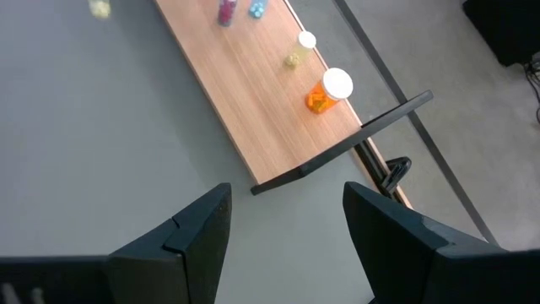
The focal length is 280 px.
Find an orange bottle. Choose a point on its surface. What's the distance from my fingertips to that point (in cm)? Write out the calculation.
Where the fingertips would meet: pixel (293, 197), depth ≈ 10.9 cm
Orange bottle: pixel (332, 89), depth ≈ 36.6 cm
Forward = object depth - fingertip depth = 36.6 - 10.9 = 25.7 cm
Right of the fingertips ≈ 7.8 cm
Down from the fingertips ≈ -10.1 cm
Distance = √(forward² + right² + down²) = √(25.7² + 7.8² + (-10.1)²) = 28.7 cm
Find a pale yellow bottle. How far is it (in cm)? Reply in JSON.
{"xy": [306, 41], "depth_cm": 37.6}
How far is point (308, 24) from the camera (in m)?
1.53
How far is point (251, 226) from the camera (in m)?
0.40
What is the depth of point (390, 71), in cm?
163.9
